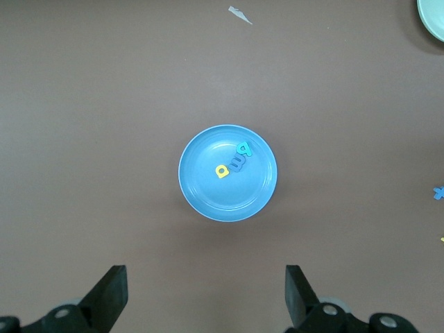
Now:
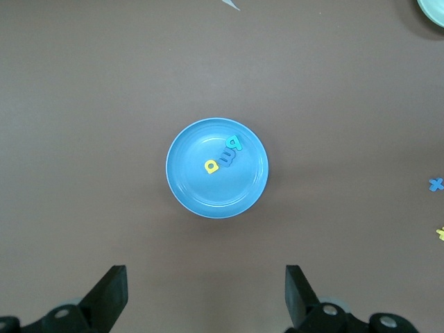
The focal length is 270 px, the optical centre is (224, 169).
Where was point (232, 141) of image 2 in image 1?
[243, 147]
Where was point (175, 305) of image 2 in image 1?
[183, 308]
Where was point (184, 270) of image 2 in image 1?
[193, 273]
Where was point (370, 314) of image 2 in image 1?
on the gripper
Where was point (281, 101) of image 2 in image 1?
[290, 110]
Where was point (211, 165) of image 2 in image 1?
[222, 170]
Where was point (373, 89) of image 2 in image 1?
[378, 99]
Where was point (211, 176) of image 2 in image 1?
[222, 181]
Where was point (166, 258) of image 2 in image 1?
[175, 261]
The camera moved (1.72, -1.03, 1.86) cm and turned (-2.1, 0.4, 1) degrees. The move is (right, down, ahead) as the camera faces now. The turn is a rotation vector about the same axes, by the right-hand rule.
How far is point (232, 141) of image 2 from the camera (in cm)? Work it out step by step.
In image 1: (243, 147)
Lens distortion: small
Without the rotation = (243, 147) rotated by (2.1, -0.4, -1) degrees = (241, 137)
Parallax in x = 241 - 232 = 9 px, too small to triangulate
Estimated depth: about 52.6 cm
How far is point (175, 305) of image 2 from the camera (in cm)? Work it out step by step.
In image 1: (183, 308)
Lens distortion: small
Without the rotation = (183, 308) rotated by (2.1, -0.4, -1) degrees = (184, 297)
Parallax in x = 184 - 175 = 9 px, too small to triangulate
Estimated depth: about 59.5 cm
